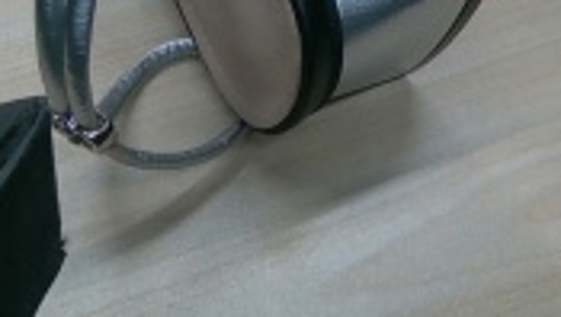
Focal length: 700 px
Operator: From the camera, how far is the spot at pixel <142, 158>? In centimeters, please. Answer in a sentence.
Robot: The spot at pixel <142, 158> has a depth from the camera of 15.1 centimeters.
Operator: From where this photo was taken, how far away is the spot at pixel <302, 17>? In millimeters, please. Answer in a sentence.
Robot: The range from the camera to the spot at pixel <302, 17> is 138 millimeters.
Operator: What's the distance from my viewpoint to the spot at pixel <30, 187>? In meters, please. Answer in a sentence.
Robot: Measured from the camera, the spot at pixel <30, 187> is 0.087 meters away.
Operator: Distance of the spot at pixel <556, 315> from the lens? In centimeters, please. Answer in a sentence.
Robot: Along the camera's viewing axis, the spot at pixel <556, 315> is 16.1 centimeters out.
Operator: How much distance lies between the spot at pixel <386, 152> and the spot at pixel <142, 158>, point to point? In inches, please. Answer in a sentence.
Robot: The vector from the spot at pixel <386, 152> to the spot at pixel <142, 158> has a length of 2.5 inches.
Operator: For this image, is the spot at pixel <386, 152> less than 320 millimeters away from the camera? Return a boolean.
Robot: true
